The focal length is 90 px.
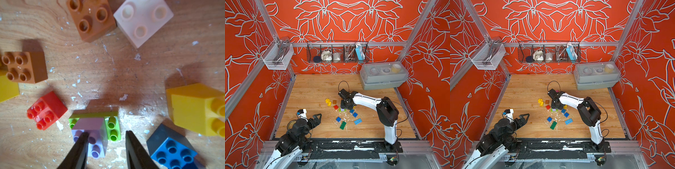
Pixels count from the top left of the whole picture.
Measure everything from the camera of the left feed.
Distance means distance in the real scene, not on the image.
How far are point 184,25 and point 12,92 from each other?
0.686ft

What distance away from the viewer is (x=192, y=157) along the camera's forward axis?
98mm

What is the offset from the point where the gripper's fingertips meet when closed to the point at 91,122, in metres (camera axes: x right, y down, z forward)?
(-0.018, -0.010, 0.007)

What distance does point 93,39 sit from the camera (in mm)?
93

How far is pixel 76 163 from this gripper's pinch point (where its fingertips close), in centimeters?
3.9

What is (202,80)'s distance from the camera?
0.322 ft

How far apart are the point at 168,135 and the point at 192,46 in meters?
0.083

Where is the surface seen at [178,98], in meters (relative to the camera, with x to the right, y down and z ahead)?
(0.059, 0.011, 0.089)

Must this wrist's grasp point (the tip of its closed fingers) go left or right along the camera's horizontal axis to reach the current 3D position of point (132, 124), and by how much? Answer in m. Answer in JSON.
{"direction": "right", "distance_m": 0.029}

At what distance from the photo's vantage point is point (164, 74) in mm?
100

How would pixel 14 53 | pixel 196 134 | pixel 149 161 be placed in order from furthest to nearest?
pixel 196 134 → pixel 14 53 → pixel 149 161

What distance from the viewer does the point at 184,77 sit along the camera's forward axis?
0.099 metres

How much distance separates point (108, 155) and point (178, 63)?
142 mm

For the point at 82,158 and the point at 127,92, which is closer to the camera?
the point at 82,158

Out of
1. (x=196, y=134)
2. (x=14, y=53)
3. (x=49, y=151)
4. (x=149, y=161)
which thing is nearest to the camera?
(x=149, y=161)

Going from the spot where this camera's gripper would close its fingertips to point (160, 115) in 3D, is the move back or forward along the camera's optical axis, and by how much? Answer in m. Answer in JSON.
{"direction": "forward", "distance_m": 0.017}

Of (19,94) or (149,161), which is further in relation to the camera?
(19,94)

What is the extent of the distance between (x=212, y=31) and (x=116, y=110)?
0.371 feet

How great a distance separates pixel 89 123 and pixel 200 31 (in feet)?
0.430

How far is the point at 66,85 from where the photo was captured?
0.382 ft

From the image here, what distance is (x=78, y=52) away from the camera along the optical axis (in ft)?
0.339

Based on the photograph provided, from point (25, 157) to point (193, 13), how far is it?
0.999ft

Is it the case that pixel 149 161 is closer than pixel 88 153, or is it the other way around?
pixel 149 161

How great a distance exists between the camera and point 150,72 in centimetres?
10.1

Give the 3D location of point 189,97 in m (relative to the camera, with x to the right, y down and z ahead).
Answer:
(0.063, 0.010, 0.083)

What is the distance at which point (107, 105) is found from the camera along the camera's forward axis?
0.117 meters

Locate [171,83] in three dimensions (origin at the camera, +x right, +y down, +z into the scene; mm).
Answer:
(61, -1, 102)
